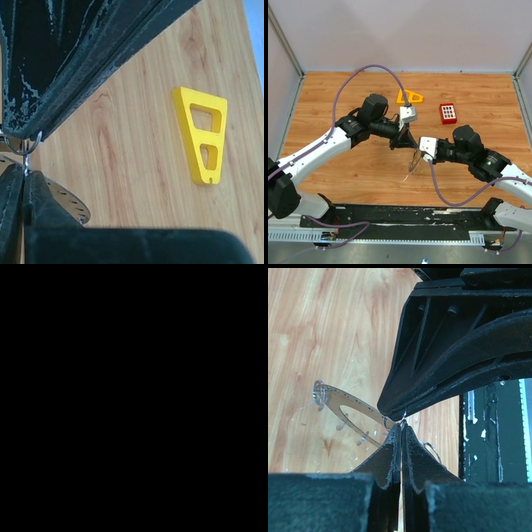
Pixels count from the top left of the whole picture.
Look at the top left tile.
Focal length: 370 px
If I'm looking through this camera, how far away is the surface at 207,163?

0.539 m

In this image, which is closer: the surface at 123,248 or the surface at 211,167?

the surface at 123,248

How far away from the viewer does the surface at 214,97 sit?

0.558 m

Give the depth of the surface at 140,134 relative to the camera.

0.470 m

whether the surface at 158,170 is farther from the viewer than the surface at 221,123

no

